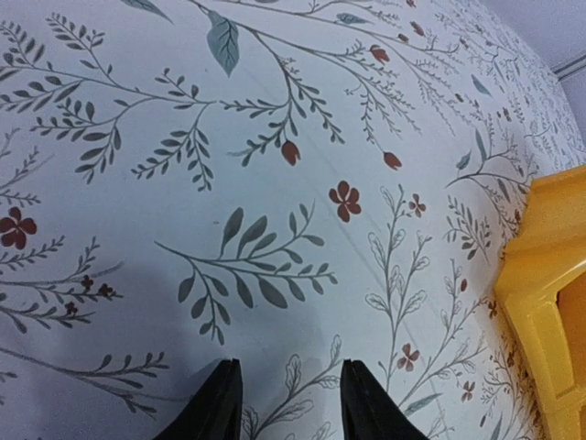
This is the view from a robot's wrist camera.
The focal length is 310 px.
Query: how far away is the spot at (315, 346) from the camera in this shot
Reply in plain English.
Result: Estimated at 11.2cm.
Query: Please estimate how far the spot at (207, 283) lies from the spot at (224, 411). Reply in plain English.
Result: Around 4.3cm, point to point.
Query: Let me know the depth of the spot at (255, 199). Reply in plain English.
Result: I'd say 11.5cm.
